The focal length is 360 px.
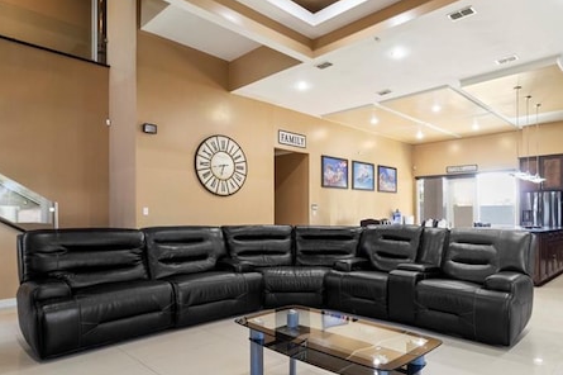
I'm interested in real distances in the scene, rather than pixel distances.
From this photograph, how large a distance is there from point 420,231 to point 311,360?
2.71 m

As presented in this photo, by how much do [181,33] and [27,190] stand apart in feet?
9.95

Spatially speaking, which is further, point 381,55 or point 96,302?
point 381,55

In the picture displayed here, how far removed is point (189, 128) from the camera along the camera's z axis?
5.59m

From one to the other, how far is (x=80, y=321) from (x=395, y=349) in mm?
2561

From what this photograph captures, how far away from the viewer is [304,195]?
7623mm

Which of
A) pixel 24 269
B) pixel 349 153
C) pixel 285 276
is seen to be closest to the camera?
pixel 24 269

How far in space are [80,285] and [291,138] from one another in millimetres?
4790

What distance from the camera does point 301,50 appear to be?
189 inches

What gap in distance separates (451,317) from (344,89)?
4145 mm

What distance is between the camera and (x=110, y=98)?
230 inches

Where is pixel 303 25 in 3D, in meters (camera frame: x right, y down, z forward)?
(0.28, -1.97, 4.61)

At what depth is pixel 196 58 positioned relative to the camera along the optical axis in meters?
5.77

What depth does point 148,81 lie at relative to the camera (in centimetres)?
521

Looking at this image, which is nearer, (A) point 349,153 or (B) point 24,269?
(B) point 24,269

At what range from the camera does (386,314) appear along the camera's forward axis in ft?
11.8

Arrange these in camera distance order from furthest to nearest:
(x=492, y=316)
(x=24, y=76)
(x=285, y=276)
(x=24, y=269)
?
1. (x=24, y=76)
2. (x=285, y=276)
3. (x=24, y=269)
4. (x=492, y=316)

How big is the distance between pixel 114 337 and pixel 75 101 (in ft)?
12.8

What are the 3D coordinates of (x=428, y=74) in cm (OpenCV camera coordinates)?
(220, -167, 539)

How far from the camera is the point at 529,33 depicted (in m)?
4.17

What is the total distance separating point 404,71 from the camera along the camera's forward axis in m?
5.31

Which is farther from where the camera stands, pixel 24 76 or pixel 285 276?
pixel 24 76

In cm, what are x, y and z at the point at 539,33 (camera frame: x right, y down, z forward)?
(301, -177, 417)
